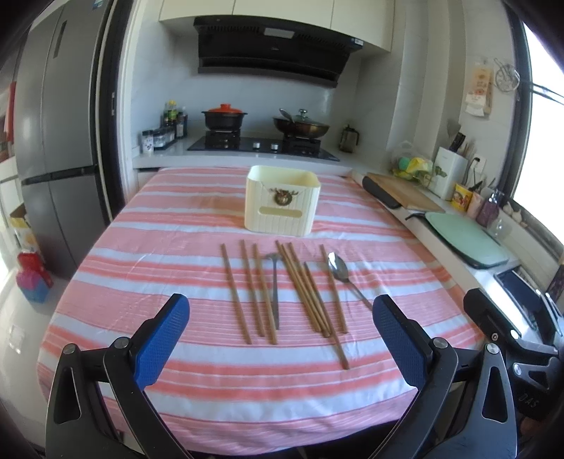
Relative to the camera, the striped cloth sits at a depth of 199 millimeters.
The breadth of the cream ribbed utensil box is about 157 millimeters.
